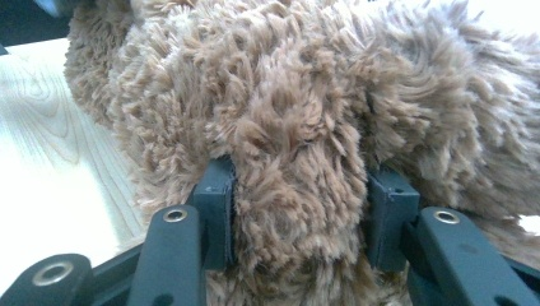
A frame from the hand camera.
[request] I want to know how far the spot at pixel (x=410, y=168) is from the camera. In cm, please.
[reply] 8.4
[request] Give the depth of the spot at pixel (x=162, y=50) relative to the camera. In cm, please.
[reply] 9.9
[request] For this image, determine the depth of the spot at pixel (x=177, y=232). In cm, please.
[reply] 6.4
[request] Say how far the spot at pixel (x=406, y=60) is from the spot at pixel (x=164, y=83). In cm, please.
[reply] 7.6
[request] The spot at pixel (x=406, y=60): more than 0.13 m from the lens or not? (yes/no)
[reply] No
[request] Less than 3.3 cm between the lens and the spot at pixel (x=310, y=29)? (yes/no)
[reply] No
